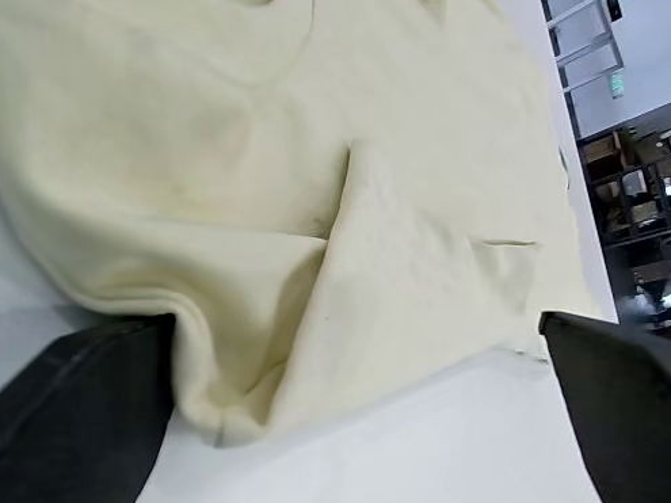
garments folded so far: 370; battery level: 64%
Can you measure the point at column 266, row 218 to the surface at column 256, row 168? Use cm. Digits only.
1.3

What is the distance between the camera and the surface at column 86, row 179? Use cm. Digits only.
8.1

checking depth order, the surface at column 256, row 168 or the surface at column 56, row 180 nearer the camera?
surface at column 56, row 180

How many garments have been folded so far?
So far, 370 garments have been folded.

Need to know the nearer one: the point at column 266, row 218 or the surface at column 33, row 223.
surface at column 33, row 223

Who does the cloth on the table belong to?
I can't tell from the photo who owns it.

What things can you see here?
I can see a pale yellow piece of fabric that looks like a garment, a white surface, two dark gripper fingers, and cluttered dark shelving in the background.

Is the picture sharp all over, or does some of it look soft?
Some of it looks soft, with much of the picture slightly blurry.

